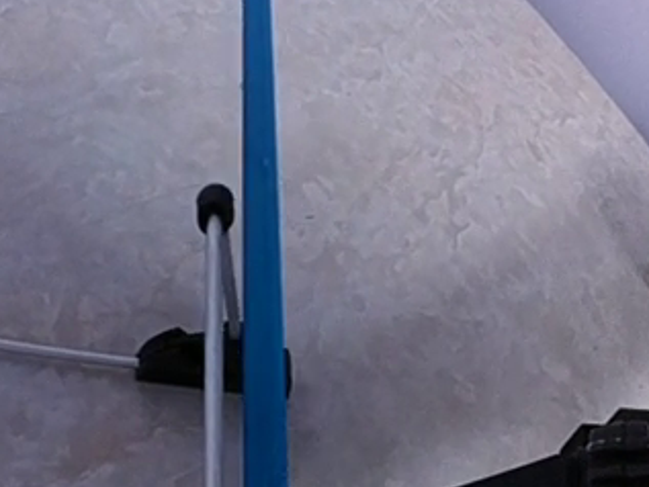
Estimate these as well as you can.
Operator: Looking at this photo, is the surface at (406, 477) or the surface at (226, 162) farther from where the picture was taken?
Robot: surface at (226, 162)
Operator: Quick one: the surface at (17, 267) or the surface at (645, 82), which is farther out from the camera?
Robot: surface at (645, 82)
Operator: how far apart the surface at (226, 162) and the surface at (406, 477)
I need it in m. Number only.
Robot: 0.196
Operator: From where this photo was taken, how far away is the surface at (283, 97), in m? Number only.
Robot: 0.450
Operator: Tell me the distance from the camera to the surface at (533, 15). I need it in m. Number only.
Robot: 0.685
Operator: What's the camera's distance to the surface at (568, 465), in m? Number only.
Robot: 0.191
